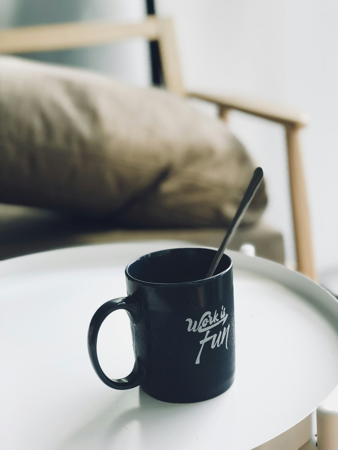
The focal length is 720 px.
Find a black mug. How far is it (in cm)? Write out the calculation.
Location: (175, 326)
Edge pixels: (171, 402), (179, 249)
Apparent size = √((179 - 171)² + (402 - 249)²) = 153 px
True size ≈ 12.3 cm
Distance = focal length × true size / apparent size = 720 × 12.3 / 153 = 57.9 cm
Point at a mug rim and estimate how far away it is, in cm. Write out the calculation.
Location: (176, 284)
Edge pixels: (124, 272), (232, 265)
Apparent size = √((232 - 124)² + (272 - 265)²) = 108 px
True size ≈ 8.5 cm
Distance = focal length × true size / apparent size = 720 × 8.5 / 108 = 56.7 cm
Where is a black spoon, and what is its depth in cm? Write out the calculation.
Location: (237, 217)
Edge pixels: (207, 277), (261, 169)
Apparent size = √((261 - 207)² + (277 - 169)²) = 121 px
True size ≈ 9.8 cm
Distance = focal length × true size / apparent size = 720 × 9.8 / 121 = 58.3 cm
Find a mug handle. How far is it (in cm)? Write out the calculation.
Location: (93, 340)
Edge pixels: (109, 300), (120, 389)
Apparent size = √((120 - 109)² + (389 - 300)²) = 90 px
True size ≈ 7.1 cm
Distance = focal length × true size / apparent size = 720 × 7.1 / 90 = 56.8 cm
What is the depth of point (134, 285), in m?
0.576
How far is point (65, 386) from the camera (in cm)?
64.5
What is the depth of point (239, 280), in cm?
85.3
